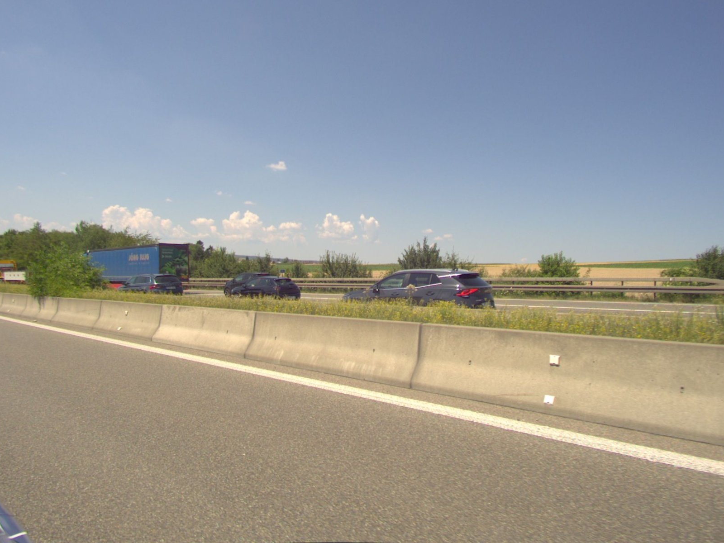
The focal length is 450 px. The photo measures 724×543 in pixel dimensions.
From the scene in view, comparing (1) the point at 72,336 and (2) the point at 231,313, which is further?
(1) the point at 72,336

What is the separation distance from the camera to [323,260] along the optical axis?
126 feet

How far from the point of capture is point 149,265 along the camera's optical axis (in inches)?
1374

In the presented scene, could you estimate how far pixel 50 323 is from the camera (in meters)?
14.1

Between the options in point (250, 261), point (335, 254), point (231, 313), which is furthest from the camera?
point (250, 261)

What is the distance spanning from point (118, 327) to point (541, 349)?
1027cm

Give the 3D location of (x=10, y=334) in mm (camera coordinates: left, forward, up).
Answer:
(9318, 11522, -1620)

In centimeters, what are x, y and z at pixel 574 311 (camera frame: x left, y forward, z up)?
(-359, 785, -66)

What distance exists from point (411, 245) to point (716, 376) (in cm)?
3047

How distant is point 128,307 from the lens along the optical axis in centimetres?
1130

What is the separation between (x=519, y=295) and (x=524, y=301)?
173cm

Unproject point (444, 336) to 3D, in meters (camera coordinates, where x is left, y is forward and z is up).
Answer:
(-1.04, 5.76, -0.79)

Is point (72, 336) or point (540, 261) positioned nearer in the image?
point (72, 336)

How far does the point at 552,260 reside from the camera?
27812 mm

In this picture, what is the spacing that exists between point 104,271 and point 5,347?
8.25 metres

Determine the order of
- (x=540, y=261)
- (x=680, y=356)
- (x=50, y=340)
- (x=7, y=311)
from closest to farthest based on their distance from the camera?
(x=680, y=356) → (x=50, y=340) → (x=7, y=311) → (x=540, y=261)

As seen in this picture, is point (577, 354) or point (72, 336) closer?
point (577, 354)

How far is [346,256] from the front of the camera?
3703 cm

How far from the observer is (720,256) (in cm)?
2291

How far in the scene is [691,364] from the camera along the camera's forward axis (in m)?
4.23

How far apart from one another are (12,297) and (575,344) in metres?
21.2

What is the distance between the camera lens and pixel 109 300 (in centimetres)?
1212

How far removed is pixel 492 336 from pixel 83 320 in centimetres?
1223
